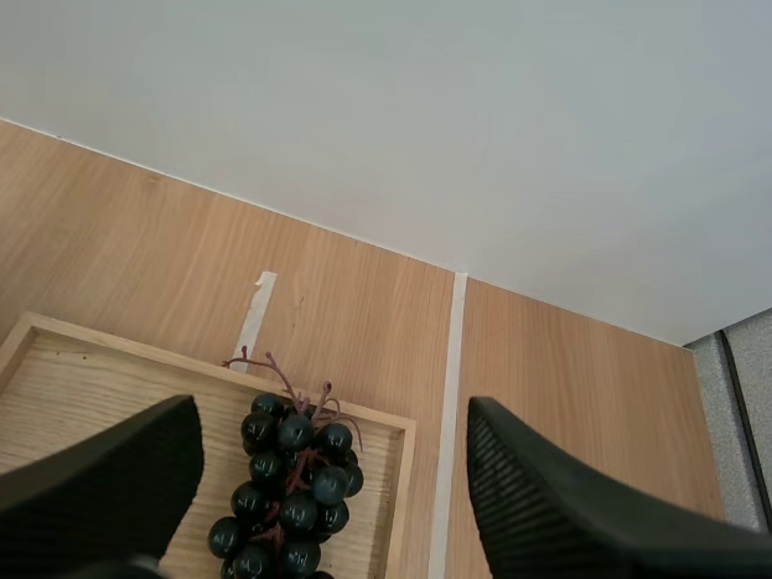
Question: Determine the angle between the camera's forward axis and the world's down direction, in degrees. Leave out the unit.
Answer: 34

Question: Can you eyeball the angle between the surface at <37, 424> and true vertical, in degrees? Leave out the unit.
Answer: 89

